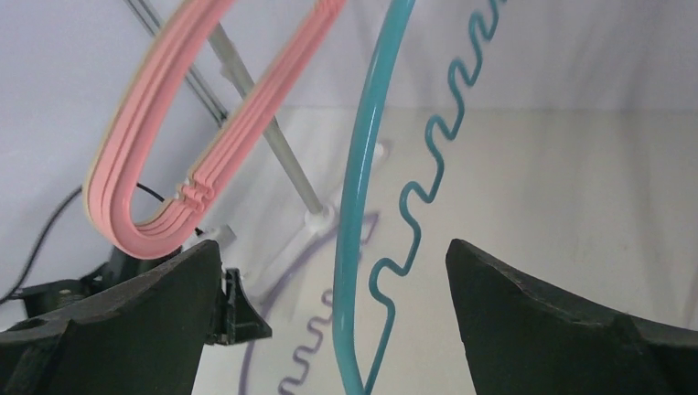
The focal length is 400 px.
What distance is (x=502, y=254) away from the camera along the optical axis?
57.4 cm

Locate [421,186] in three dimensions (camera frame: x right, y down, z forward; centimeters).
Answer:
(12.3, -1.8, 68.0)

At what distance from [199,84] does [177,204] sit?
0.772 meters

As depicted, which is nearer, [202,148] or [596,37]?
[596,37]

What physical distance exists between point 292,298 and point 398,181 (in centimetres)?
27.6

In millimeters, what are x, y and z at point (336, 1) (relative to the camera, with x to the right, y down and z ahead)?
(-14, -218, 439)

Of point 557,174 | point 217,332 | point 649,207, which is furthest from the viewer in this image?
point 557,174

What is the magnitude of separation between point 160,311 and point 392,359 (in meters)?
0.489

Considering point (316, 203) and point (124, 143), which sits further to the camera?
point (316, 203)

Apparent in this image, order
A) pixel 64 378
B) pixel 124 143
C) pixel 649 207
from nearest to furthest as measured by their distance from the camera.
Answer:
1. pixel 64 378
2. pixel 124 143
3. pixel 649 207

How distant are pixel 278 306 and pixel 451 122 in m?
0.461

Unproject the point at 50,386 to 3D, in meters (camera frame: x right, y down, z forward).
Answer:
(-0.046, 0.029, 0.059)

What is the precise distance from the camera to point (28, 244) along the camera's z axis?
2.339 ft

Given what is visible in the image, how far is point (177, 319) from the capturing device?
10.7cm

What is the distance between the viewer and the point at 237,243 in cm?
74.6

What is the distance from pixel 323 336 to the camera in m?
0.582

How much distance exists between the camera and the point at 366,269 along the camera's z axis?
0.629 metres

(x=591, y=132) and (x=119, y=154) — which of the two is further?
(x=591, y=132)

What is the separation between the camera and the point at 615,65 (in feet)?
1.992

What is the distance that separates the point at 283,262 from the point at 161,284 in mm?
577

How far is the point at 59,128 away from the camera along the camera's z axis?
737 millimetres

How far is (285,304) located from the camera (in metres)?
0.636

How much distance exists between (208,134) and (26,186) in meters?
0.448
